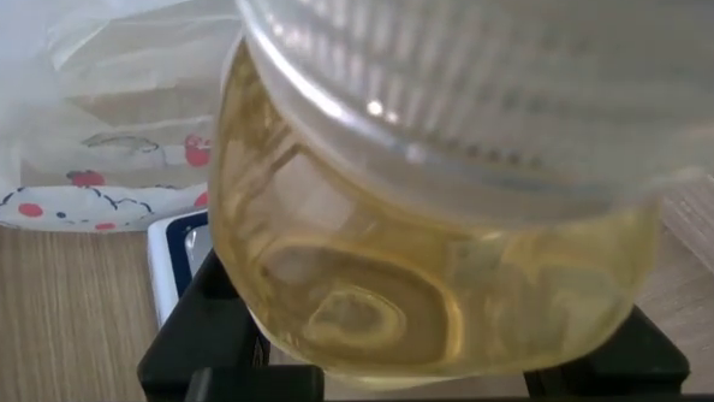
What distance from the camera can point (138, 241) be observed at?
318 mm

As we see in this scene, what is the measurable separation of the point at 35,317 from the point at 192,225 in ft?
0.399

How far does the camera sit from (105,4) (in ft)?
0.943

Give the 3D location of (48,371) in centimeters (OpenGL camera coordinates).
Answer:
(-20.1, -11.1, -24.8)

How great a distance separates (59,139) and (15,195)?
108 millimetres

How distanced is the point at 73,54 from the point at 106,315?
217 millimetres

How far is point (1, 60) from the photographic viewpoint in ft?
0.952

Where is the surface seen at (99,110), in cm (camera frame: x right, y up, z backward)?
(-26.2, 9.2, -38.7)

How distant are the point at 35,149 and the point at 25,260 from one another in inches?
4.33

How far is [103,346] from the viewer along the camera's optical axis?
267 millimetres

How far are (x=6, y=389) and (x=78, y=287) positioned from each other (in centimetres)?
7.2

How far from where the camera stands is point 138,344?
274mm

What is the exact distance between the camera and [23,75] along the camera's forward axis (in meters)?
0.306

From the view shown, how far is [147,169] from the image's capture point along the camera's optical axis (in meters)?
0.389

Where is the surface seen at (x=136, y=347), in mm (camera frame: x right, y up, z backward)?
(-156, -103, -272)

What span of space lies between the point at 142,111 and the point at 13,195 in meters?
0.174

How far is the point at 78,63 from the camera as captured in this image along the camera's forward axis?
33.1 cm

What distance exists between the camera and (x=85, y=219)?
29.9cm

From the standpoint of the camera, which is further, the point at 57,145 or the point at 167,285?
the point at 57,145

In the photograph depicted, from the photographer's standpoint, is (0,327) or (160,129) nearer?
(0,327)

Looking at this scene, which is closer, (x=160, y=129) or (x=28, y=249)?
(x=28, y=249)
